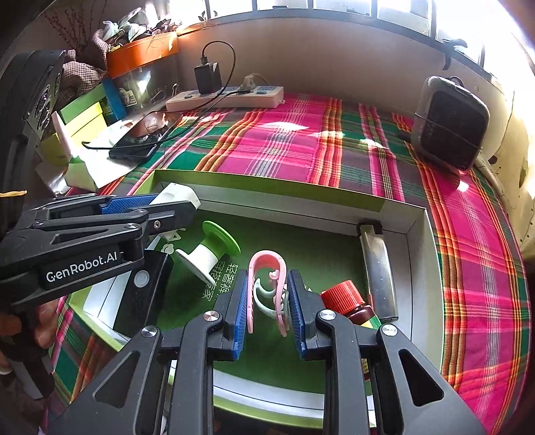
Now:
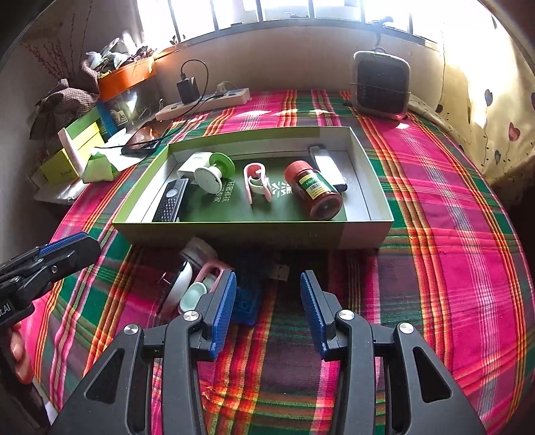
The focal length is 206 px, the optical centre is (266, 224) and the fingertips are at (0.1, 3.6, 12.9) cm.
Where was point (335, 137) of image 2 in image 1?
[400, 216]
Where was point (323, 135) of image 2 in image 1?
[385, 211]
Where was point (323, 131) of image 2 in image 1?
[388, 205]
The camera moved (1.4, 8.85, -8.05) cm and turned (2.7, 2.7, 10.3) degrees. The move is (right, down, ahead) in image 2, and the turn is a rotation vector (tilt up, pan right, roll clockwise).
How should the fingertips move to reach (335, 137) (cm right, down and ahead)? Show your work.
Match in image 1: (400, 216)
Lens distortion: too large to triangulate
Depth ≈ 22.6 cm
Right of the camera ≈ 8.4 cm
Down from the camera ≈ -10.7 cm
Offset = (right, down, depth) − fingertips = (8.4, -10.7, 22.6) − (0.1, 3.6, 12.9) = (8.3, -14.3, 9.7) cm
Between the fingers? no
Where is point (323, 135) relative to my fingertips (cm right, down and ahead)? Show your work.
Match in image 1: (385, 211)
Lens distortion: too large to triangulate
Depth ≈ 22.7 cm
Right of the camera ≈ 7.0 cm
Down from the camera ≈ -10.8 cm
Offset = (right, down, depth) − fingertips = (7.0, -10.8, 22.7) − (0.1, 3.6, 12.9) = (6.9, -14.4, 9.8) cm
Between the fingers? no
